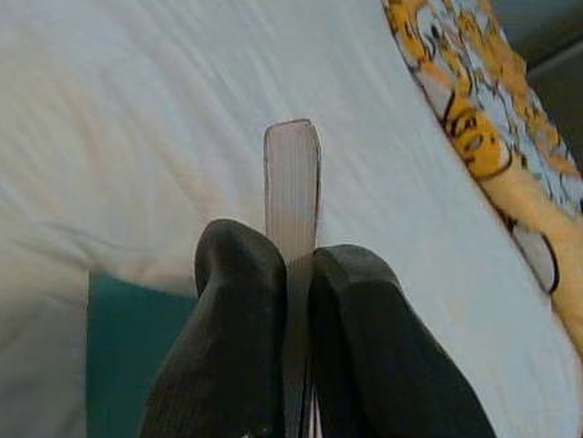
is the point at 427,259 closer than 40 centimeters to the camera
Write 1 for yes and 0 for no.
0
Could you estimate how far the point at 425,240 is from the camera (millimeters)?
Roughly 529 millimeters.
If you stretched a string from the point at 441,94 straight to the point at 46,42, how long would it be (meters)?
Roughly 0.579 meters.
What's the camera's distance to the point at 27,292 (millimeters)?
Roughly 199 millimeters.
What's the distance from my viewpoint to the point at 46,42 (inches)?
Roughly 10.2 inches.
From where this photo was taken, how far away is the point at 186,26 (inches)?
Roughly 14.2 inches.
